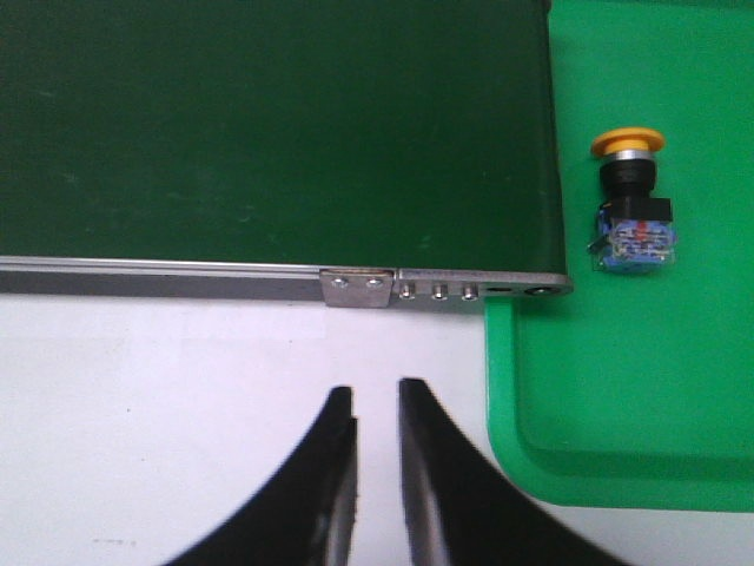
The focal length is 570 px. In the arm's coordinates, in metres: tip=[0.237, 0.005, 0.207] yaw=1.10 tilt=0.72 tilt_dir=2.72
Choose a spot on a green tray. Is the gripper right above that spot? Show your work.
Green tray: at (621, 380)
Going straight down, the gripper lands at: (401, 465)
Offset right in the image ≈ 0.120 m
Offset up in the image ≈ 0.041 m
Image right, in the arm's axes = (cos(yaw), sin(yaw)) = (cos(1.10), sin(1.10)) = (0.454, 0.891)
Image up, in the arm's axes = (-sin(yaw), cos(yaw)) = (-0.891, 0.454)
Move = offset right × image right + offset up × image up = 0.120 × (0.454, 0.891) + 0.041 × (-0.891, 0.454) = (0.018, 0.126) m
New position = tip + move = (0.237, 0.005) + (0.018, 0.126) = (0.255, 0.131) m
Distance to move = √(0.018² + 0.126²) = 0.127 m
Lined up (within 0.02 m)? 0.127 ≥ 0.02, so no
